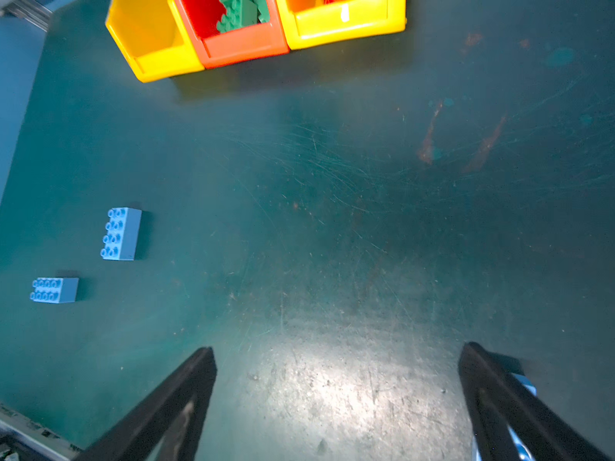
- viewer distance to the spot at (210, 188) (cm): 32.3
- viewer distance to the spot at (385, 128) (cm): 23.9
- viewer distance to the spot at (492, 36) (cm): 20.7
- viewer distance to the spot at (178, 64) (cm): 32.4
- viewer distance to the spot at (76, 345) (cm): 38.9
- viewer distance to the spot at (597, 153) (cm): 16.8
